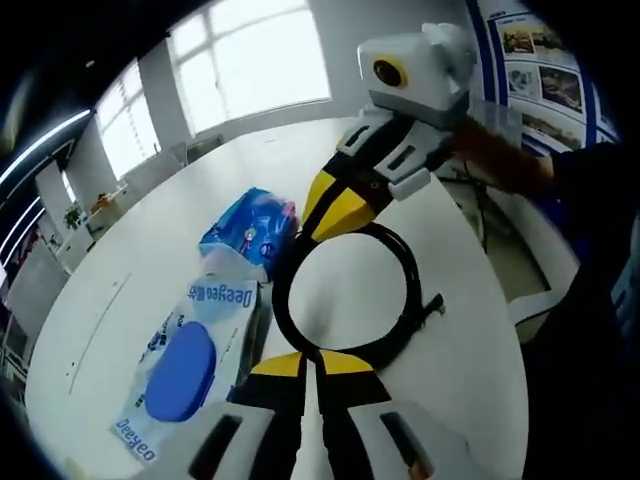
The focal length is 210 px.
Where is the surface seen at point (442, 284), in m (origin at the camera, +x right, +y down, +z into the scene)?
(0.124, 0.030, 0.182)

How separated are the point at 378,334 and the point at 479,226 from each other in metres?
1.539

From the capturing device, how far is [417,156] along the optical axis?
4.80 inches

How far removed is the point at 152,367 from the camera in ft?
0.466

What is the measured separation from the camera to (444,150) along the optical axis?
11.9cm

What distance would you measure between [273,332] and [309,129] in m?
1.101

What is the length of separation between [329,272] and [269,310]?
7.3cm

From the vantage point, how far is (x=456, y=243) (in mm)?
219

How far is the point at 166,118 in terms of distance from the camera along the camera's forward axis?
5.970 feet

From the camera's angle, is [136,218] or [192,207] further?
[136,218]

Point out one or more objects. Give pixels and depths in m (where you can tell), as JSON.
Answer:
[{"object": "black cable coil", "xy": [410, 270]}, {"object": "blue tissue pack", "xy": [250, 225], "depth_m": 0.248}, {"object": "white round table", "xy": [140, 240], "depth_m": 0.386}]

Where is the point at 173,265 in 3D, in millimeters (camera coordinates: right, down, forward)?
(-226, 18, 280)

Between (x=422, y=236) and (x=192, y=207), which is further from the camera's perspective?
(x=192, y=207)

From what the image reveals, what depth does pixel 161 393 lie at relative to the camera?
0.387 ft

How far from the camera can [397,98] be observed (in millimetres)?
116

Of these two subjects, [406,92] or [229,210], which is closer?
[406,92]

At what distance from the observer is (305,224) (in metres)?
0.161

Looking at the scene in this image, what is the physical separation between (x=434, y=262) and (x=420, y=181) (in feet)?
0.370
